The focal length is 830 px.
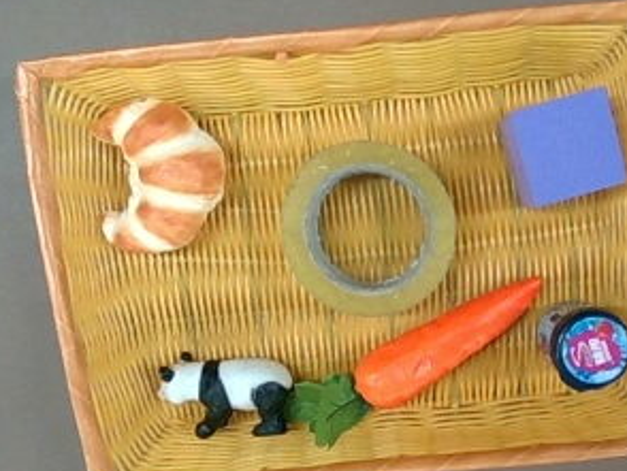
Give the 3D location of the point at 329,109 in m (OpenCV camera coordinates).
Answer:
(0.012, -0.085, 0.575)

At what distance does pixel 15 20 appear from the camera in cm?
60.0

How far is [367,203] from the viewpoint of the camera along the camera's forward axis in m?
0.574

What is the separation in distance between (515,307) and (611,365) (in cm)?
8.5

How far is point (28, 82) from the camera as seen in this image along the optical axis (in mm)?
540

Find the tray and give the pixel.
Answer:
(376, 437)

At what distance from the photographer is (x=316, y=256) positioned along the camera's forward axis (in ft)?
1.760

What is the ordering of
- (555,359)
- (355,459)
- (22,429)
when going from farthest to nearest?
(22,429)
(355,459)
(555,359)

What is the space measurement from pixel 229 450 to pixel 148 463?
5.3cm

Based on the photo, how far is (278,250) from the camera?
1.899 ft

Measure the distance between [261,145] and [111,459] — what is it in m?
0.230

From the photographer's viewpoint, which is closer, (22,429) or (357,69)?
(357,69)

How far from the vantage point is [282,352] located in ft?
1.904

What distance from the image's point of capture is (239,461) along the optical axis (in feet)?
1.796

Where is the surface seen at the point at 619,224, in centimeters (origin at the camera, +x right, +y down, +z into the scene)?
(20.5, -0.8, 53.5)

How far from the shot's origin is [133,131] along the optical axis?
0.544 meters

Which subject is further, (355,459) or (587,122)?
(355,459)

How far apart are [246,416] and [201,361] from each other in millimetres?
49
